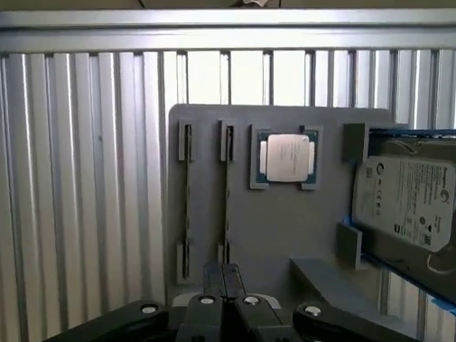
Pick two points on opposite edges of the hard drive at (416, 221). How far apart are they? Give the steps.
Real size ≈ 10.4 cm
Edges: (416, 134), (416, 282)
Size in the image = 282 - 134 = 148 px
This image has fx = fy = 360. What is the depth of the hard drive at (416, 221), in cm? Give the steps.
Depth = focal length · real size / size in the image = 360 · 10.4 / 148 = 25.3 cm
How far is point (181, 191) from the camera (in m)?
0.331
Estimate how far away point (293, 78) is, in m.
0.330
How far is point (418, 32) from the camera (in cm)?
33.3
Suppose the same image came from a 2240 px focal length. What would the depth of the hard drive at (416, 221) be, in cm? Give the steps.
Depth = focal length · real size / size in the image = 2240 · 10.4 / 148 = 157.4 cm
